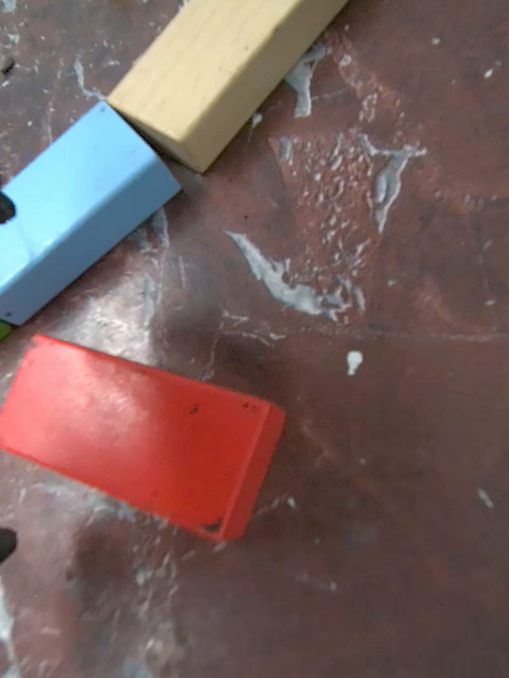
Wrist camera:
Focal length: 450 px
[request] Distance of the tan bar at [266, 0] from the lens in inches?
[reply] 4.8 inches
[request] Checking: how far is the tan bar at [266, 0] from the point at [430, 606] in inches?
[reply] 5.8 inches
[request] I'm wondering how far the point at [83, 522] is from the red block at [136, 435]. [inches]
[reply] 1.3 inches
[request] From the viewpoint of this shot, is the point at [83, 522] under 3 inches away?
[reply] no
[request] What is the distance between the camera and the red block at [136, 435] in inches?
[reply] 3.8 inches
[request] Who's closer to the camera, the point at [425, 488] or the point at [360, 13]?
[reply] the point at [425, 488]
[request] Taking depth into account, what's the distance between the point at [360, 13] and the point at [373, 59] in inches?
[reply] 0.7 inches
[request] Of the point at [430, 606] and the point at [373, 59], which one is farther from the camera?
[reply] the point at [373, 59]
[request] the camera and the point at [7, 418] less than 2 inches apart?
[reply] no
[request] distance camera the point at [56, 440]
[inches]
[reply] 4.0 inches
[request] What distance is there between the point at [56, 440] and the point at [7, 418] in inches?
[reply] 0.6 inches
